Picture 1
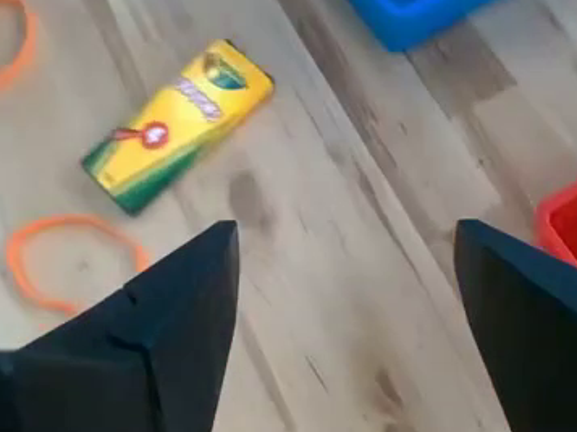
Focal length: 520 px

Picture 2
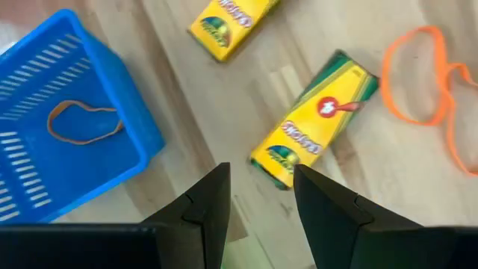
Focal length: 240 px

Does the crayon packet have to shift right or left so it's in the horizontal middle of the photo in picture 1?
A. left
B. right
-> B
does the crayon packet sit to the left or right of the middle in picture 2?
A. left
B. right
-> B
